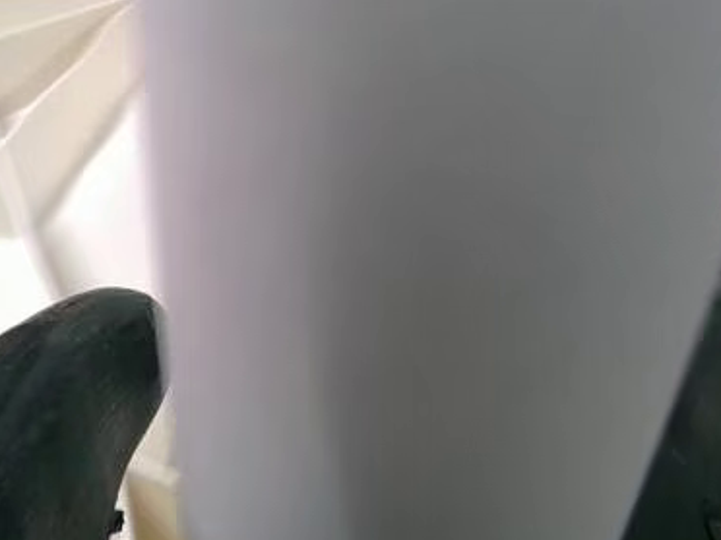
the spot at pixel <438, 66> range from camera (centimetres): 4
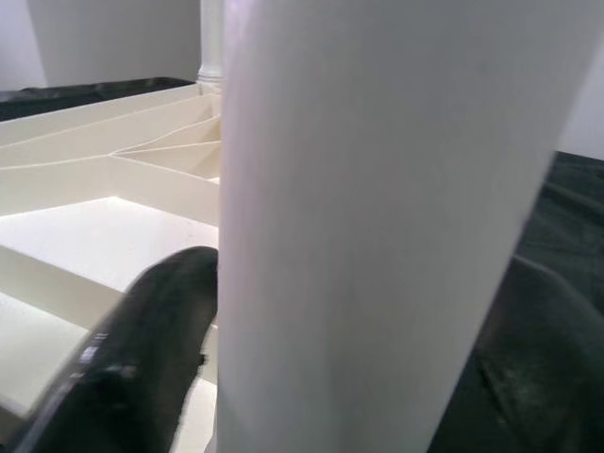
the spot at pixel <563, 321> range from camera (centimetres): 6
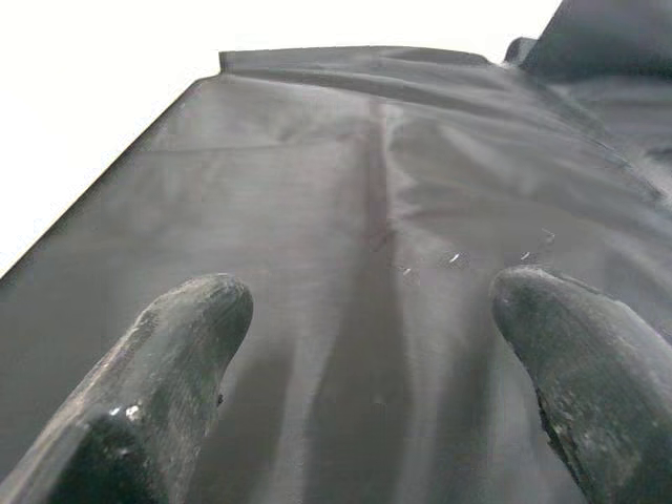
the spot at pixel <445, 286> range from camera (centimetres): 18
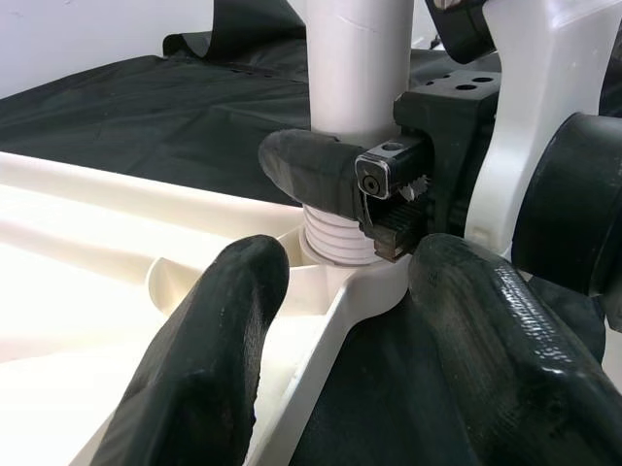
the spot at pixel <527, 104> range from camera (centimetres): 9
